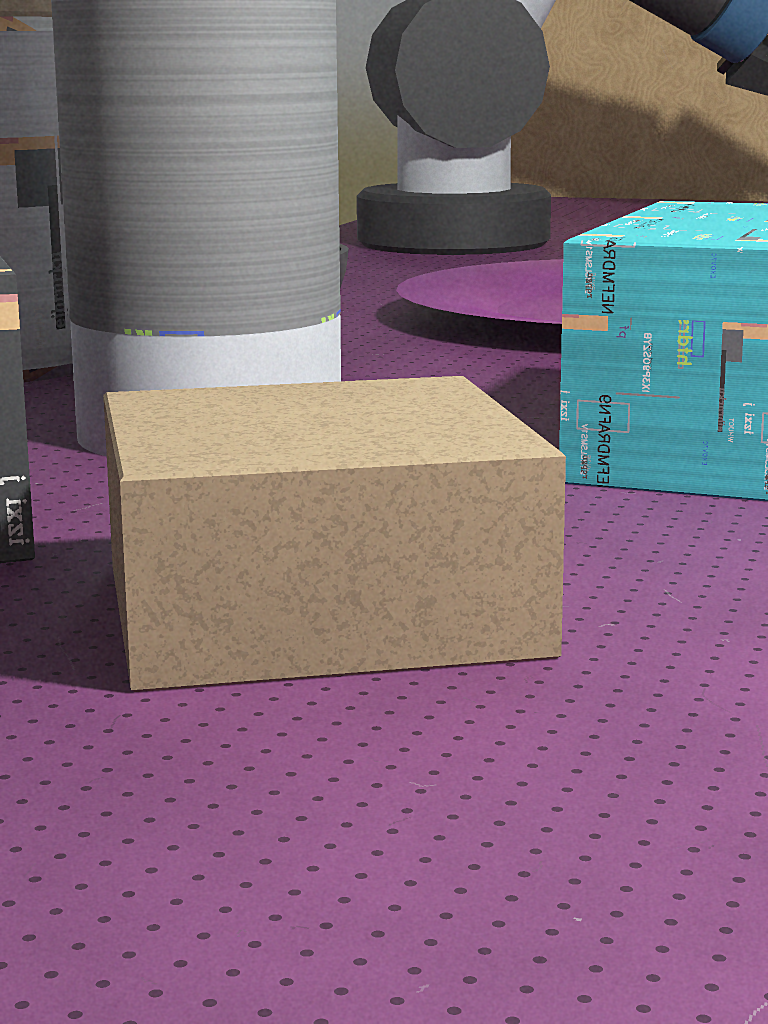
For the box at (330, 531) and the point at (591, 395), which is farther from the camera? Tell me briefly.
I think the point at (591, 395).

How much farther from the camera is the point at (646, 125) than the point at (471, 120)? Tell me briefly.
Something like 0.349 m.

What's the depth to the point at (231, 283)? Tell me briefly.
Roughly 0.506 m.

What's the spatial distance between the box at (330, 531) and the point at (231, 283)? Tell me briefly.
They're about 0.188 m apart.

